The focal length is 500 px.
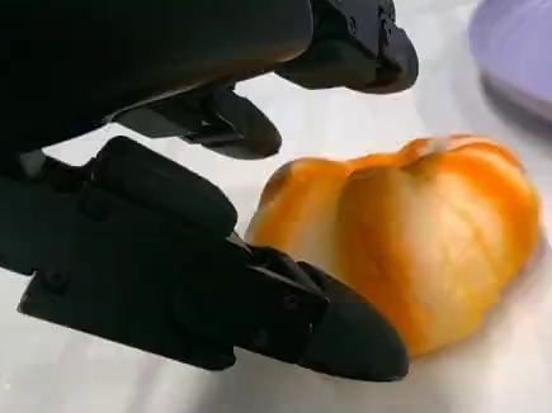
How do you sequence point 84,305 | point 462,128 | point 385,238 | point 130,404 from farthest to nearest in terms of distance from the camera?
1. point 462,128
2. point 130,404
3. point 385,238
4. point 84,305

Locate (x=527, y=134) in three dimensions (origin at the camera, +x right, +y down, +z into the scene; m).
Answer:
(0.116, -0.033, 0.221)

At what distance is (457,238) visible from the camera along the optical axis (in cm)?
14.3

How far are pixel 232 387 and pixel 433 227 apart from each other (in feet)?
0.290

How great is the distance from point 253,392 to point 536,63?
21.4 cm

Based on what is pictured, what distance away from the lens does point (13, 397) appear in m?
0.203

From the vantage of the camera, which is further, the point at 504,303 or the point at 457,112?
the point at 457,112

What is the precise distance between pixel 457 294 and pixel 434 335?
1.3 centimetres

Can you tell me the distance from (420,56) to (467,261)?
0.196 m

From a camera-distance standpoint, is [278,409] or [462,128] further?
[462,128]

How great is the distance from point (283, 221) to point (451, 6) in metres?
0.257

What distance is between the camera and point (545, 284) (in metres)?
0.165

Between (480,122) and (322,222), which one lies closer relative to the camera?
(322,222)

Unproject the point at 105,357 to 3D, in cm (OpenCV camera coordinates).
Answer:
(-6.6, 5.9, 20.3)

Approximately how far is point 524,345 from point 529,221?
0.039m

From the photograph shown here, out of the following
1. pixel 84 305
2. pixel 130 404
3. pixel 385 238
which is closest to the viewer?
pixel 84 305

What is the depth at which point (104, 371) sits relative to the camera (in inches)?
7.80

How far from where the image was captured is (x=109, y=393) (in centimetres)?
19.0

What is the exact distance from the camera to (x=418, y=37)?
1.053 ft

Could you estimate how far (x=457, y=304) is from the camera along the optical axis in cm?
14.2

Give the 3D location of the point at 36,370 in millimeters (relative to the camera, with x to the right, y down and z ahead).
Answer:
(-95, 65, 210)

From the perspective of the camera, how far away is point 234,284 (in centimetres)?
9.3

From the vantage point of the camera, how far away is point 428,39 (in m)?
0.314
